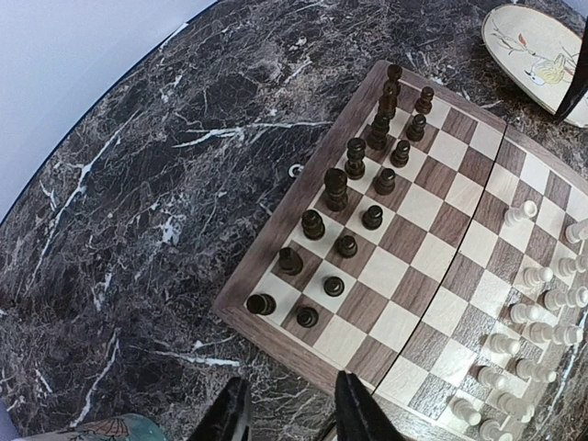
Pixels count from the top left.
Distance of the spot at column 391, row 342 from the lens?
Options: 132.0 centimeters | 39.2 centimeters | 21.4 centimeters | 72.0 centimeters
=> 21.4 centimeters
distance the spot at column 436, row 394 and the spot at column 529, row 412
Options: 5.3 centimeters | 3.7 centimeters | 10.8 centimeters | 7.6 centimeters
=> 7.6 centimeters
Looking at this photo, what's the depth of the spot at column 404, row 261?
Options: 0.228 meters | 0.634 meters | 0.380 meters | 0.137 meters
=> 0.228 meters
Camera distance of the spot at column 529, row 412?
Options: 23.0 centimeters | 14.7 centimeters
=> 14.7 centimeters
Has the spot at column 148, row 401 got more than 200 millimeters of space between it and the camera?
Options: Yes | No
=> Yes
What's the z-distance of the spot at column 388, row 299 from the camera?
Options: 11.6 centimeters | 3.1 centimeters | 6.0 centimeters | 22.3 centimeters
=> 22.3 centimeters
